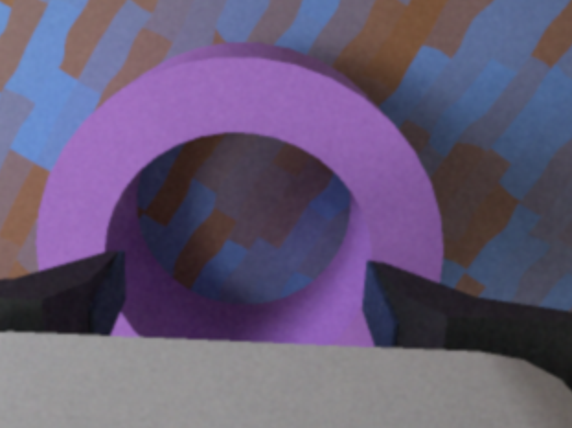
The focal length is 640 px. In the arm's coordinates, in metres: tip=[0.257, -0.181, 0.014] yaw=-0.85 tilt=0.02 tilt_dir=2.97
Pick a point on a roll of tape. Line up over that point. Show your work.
Roll of tape: pixel (258, 109)
Where the gripper would land: (252, 179)
Offset right in the picture ≈ 0.001 m
Offset up in the picture ≈ 0.033 m
Picture right, in the arm's axes = (cos(yaw), sin(yaw)) = (cos(-0.85), sin(-0.85)) = (0.660, -0.751)
Picture up, in the arm's axes = (-sin(yaw), cos(yaw)) = (0.751, 0.660)
Move = offset right × picture right + offset up × picture up = 0.001 × (0.660, -0.751) + 0.033 × (0.751, 0.660) = (0.025, 0.021) m
Target = tip + move = (0.257, -0.181) + (0.025, 0.021) = (0.282, -0.160) m
Distance to move = √(0.025² + 0.021²) = 0.033 m
Lined up before moving (within 0.02 m)? 0.033 ≥ 0.02, so no
